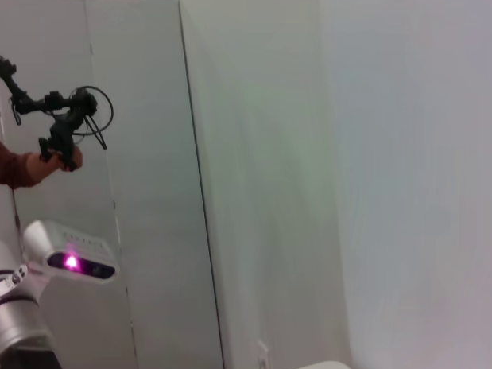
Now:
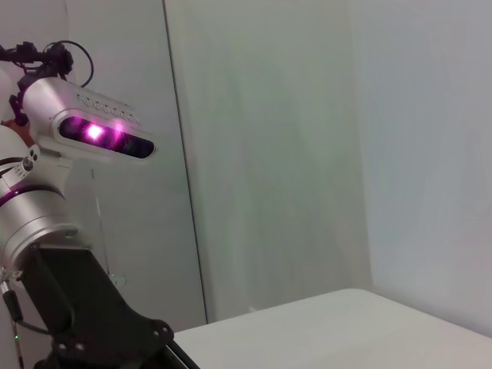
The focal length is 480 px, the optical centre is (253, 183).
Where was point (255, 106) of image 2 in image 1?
[263, 154]
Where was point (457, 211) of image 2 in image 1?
[414, 312]
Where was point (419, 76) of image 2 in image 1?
[384, 187]
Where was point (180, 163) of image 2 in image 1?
[196, 193]
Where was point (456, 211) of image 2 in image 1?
[414, 312]
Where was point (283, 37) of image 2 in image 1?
[287, 97]
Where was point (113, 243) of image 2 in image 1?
[132, 269]
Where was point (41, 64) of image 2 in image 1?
[68, 109]
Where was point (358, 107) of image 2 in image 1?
[338, 198]
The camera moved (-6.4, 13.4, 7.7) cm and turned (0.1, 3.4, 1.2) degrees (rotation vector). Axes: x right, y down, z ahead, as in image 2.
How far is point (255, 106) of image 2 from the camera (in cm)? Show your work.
Same point in image 1: (263, 154)
Lens distortion: small
Without the rotation = (263, 154) rotated by (-0.1, -3.4, -1.2) degrees = (234, 155)
Shift in y = 155 - 106 = 49 px
Pixels from centre = 155 - 183 = -28 px
Depth = (focal length * move down - pixels from centre * move ahead) / shift = (480 * 13.4 - (-28) * 7.7) / 49 = (6432 - (-215.6)) / 49 = 6647.6 / 49 = 135.7 cm
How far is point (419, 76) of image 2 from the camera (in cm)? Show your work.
Same point in image 1: (384, 187)
Lens distortion: small
Without the rotation = (384, 187) rotated by (-0.1, -3.4, -1.2) degrees = (354, 185)
Shift in y = 185 - 76 = 109 px
Pixels from centre = 185 - 183 = 2 px
Depth = (focal length * move down - pixels from centre * move ahead) / shift = (480 * 13.4 - 2 * 7.7) / 109 = (6432 - 15.4) / 109 = 6416.6 / 109 = 58.9 cm
